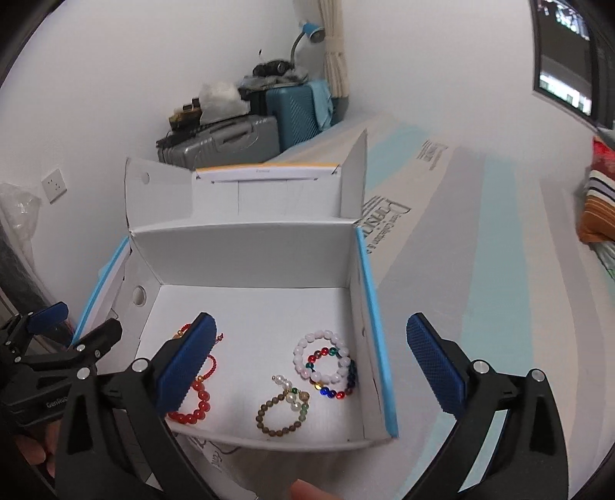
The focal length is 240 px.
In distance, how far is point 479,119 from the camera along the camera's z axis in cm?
78.0

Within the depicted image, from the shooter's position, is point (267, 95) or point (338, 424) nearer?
point (338, 424)

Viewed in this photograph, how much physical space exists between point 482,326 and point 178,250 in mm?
478

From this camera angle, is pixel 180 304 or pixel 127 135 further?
pixel 127 135

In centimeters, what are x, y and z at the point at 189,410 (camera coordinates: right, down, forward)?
(-15.4, 19.7, 21.4)

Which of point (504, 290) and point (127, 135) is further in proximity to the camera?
point (127, 135)

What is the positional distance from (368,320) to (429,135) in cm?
107.9

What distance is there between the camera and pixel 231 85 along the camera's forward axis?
0.697 m

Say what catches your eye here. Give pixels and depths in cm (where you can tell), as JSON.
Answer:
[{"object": "open white cardboard box", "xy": [245, 250], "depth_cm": 30.6}, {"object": "striped pillow", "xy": [599, 207]}, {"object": "bed cover", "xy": [481, 269], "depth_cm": 38.3}, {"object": "brown bead bracelet", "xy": [283, 413]}, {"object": "red bead bracelet", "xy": [194, 406]}, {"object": "white bead bracelet", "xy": [321, 355]}]

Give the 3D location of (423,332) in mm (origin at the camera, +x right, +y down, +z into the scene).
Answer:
(48, 36, 92)

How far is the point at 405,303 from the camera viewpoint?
1.097 ft

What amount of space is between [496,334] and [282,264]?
0.352 metres

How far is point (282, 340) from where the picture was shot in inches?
11.54

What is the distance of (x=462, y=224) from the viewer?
19.70 inches

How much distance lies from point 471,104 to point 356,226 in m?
1.062

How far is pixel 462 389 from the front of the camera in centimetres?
5.7

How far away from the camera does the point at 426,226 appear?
488 millimetres

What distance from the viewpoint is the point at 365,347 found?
21.7 centimetres
